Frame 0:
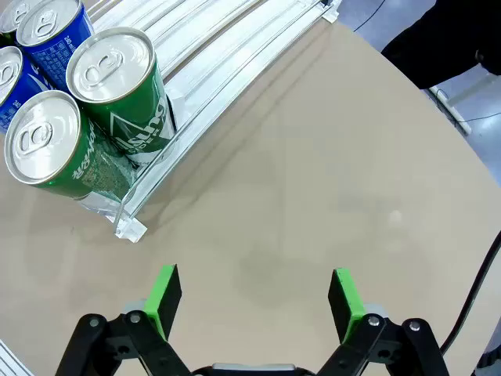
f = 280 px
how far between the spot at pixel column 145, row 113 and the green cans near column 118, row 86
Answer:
About 3.2 cm apart.
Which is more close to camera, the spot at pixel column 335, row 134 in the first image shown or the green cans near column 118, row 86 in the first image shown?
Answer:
The green cans near column 118, row 86 in the first image shown is in front.
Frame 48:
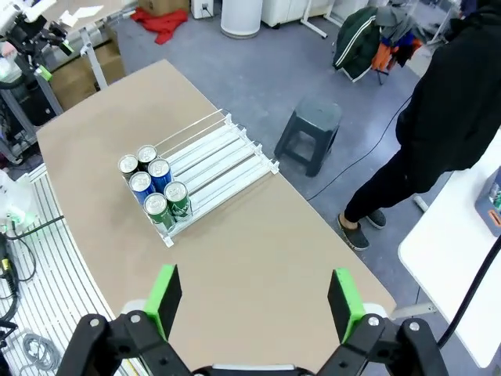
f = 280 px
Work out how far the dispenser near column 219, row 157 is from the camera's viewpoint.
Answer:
I'd say 81.5 cm.
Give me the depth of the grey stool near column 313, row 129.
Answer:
The camera is 154.2 cm from the grey stool near column 313, row 129.
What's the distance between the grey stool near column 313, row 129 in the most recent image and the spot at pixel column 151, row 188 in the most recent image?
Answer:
Roughly 114.9 cm.
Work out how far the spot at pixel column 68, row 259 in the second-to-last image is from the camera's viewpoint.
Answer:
Roughly 23.5 cm from the viewpoint.
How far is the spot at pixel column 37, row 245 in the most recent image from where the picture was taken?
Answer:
It's 77.6 cm away.
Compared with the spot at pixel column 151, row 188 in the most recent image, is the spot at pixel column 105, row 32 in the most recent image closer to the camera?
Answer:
nope
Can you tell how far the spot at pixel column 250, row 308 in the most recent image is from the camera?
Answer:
Estimated at 64.2 cm.
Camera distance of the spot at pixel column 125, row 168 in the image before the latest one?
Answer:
The depth is 21.1 cm.
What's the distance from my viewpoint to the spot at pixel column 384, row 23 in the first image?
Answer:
Around 148.3 cm.
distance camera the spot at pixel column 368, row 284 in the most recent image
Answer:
Approximately 68.4 cm.
